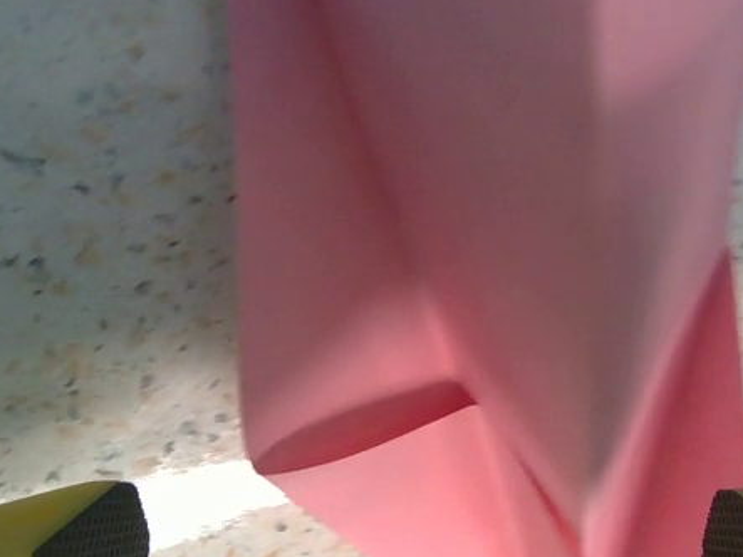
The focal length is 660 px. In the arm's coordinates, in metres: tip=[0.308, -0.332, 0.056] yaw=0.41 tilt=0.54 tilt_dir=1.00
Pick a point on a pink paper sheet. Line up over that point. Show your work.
Pink paper sheet: pixel (492, 385)
Where the gripper would land: (332, 412)
Gap right in the image ≈ 0.031 m
Gap up in the image ≈ 0.004 m
Image right, in the arm's axes = (cos(yaw), sin(yaw)) = (cos(0.41), sin(0.41)) = (0.917, 0.399)
Image up, in the arm's axes = (-sin(yaw), cos(yaw)) = (-0.399, 0.917)
Move = gap right * image right + gap up * image up = 0.031 * (0.917, 0.399) + 0.004 * (-0.399, 0.917) = (0.027, 0.016) m
Goal = tip + move = (0.308, -0.332) + (0.027, 0.016) = (0.335, -0.316) m
Length of the move = sqrt(0.027^2 + 0.016^2) = 0.031 m
Lined up to begin with (within 0.02 m)? 0.031 >= 0.02, so no
